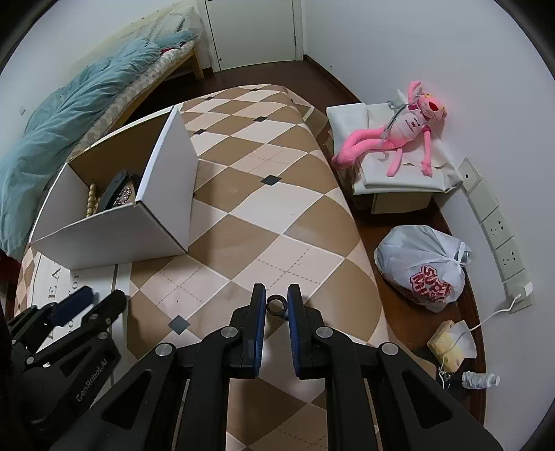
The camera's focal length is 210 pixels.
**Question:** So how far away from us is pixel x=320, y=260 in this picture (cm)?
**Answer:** 14.5 cm.

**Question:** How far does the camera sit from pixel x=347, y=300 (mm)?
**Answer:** 127 mm.

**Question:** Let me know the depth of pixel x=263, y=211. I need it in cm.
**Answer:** 17.2 cm.

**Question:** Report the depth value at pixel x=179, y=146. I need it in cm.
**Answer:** 16.1 cm.

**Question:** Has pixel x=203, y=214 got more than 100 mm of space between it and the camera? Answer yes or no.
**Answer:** Yes.

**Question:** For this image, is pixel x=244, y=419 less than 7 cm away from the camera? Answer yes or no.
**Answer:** No.

